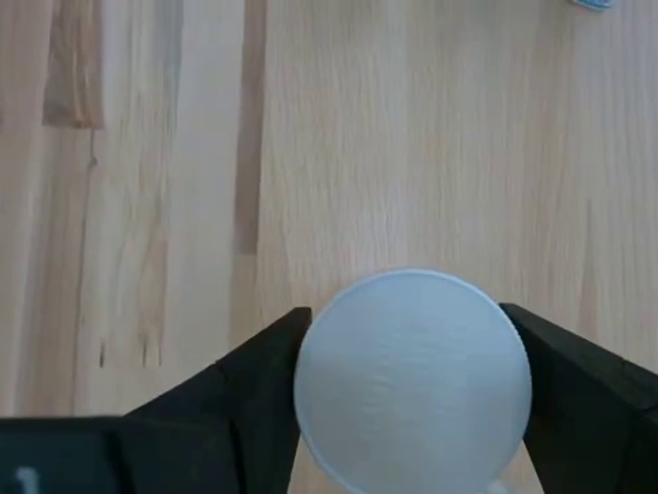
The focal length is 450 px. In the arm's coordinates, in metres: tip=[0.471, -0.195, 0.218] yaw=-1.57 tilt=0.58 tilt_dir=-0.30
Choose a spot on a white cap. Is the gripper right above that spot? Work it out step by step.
White cap: pixel (413, 369)
Where the gripper would land: (403, 325)
Gap right in the image ≈ -0.006 m (measured parallel to the ground, though from here the point appears right of the landing spot)
Gap up in the image ≈ -0.008 m
Image right, in the arm's axes = (cos(yaw), sin(yaw)) = (cos(-1.57), sin(-1.57)) = (0.001, -1.000)
Image up, in the arm's axes = (-sin(yaw), cos(yaw)) = (1.000, 0.001)
Move = gap right × image right + gap up × image up = -0.006 × (0.001, -1.000) + (-0.008) × (1.000, 0.001) = (-0.008, 0.006) m
Goal = tip + move = (0.471, -0.195) + (-0.008, 0.006) = (0.463, -0.189) m
Length of the move = √((-0.008)² + 0.006²) = 0.010 m
Lined up (within 0.02 m)? 0.010 < 0.02, so yes
